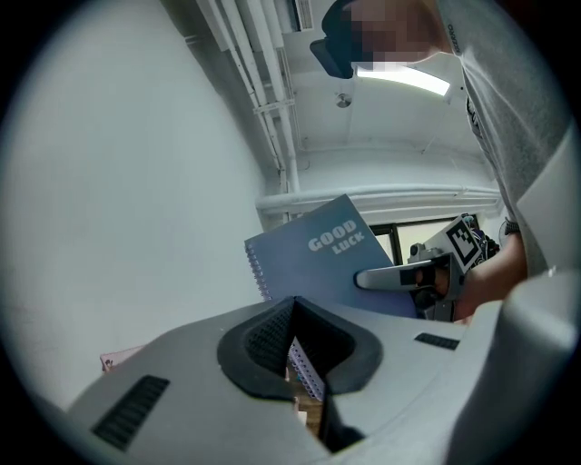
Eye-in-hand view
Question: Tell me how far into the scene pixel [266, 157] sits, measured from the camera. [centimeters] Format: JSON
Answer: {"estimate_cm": 213.4}

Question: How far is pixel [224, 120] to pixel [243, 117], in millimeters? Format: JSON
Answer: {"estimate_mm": 519}

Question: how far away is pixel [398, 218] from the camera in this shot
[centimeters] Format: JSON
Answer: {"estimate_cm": 188.4}

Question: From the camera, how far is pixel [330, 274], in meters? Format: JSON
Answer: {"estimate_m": 0.174}

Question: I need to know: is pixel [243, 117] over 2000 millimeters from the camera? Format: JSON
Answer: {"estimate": false}

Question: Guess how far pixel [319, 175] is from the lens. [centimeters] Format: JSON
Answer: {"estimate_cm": 194.3}

